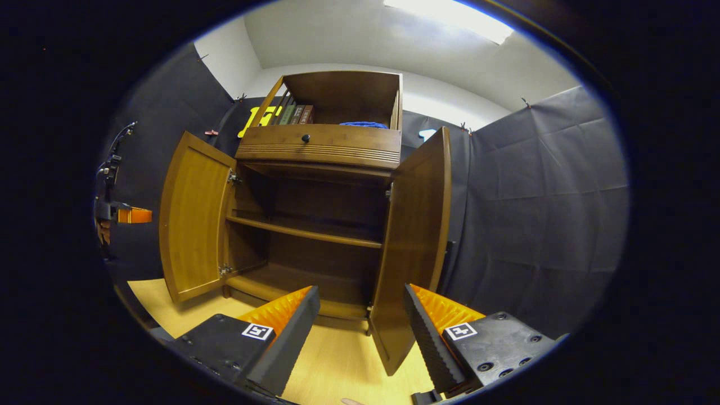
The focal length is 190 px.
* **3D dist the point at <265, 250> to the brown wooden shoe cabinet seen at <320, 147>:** 65 centimetres.
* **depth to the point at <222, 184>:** 44 centimetres.
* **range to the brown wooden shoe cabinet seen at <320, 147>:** 50 centimetres.
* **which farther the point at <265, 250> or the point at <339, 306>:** The point at <265, 250>.
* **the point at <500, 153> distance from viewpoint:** 84 centimetres.
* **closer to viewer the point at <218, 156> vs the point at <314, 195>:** The point at <218, 156>.
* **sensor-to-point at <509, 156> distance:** 76 centimetres.
